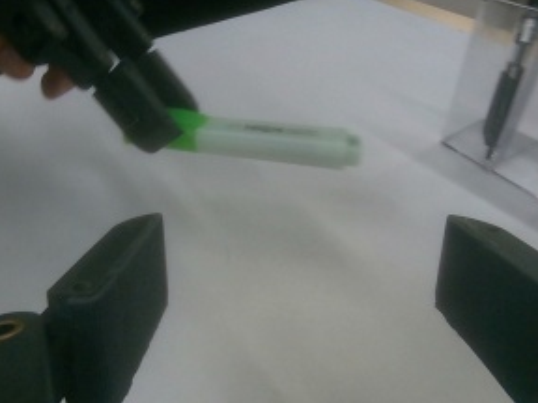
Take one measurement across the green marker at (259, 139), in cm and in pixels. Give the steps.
True span: about 9.0 cm
Edge pixels: (183, 130), (359, 152)
Apparent span = sqrt((359 - 183)^2 + (152 - 130)^2) = 177 px
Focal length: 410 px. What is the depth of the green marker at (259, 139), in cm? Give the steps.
Depth = focal length * true span / apparent span = 410 * 9.0 / 177 = 20.8 cm
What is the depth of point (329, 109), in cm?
33.8
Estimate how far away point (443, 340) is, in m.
0.188
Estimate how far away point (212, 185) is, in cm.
27.3
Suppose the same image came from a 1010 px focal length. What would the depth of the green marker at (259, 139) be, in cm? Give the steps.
Depth = focal length * true span / apparent span = 1010 * 9.0 / 177 = 51.4 cm
